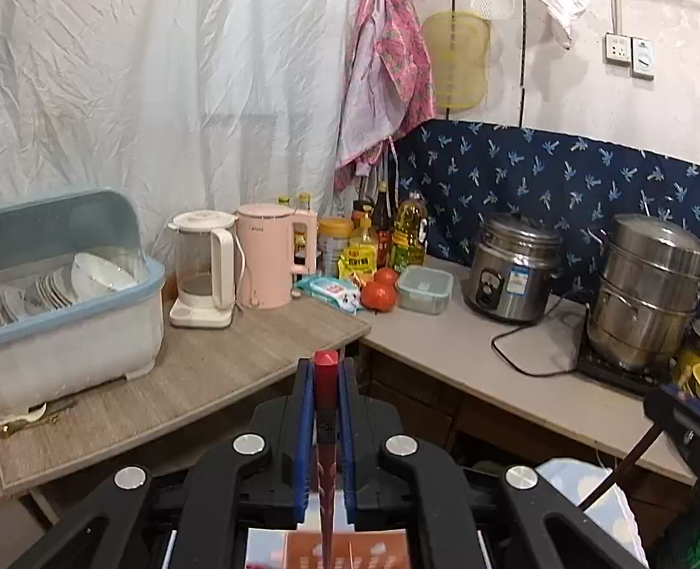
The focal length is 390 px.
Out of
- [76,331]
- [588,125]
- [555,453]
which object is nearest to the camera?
[76,331]

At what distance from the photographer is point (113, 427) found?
1.604 ft

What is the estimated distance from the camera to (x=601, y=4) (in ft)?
2.669

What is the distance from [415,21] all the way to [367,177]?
24.32 inches

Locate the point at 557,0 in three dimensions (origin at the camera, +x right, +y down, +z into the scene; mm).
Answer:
(605, -782, 759)

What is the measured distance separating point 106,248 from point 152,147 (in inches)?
9.60

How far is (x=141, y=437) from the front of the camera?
1.610ft

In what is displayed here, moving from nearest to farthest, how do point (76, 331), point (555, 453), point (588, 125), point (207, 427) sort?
point (76, 331) → point (207, 427) → point (555, 453) → point (588, 125)

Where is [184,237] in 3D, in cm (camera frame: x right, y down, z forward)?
(-38.6, -10.8, 84.9)

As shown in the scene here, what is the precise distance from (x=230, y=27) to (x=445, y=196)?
91.0cm

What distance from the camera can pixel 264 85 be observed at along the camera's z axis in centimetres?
92.9

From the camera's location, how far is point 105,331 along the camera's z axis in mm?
510

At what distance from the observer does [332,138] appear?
1.162m

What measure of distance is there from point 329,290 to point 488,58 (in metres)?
0.990

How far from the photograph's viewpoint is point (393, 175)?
136.4cm

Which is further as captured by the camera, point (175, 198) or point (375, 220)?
point (375, 220)

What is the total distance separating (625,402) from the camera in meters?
0.684

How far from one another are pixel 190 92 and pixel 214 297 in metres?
0.461

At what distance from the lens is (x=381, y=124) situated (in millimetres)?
1247

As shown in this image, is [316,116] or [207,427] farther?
[316,116]

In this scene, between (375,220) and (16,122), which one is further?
(375,220)

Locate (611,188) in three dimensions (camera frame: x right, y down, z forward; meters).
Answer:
(0.784, -0.273, 0.942)

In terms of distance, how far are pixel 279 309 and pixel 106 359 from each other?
452mm
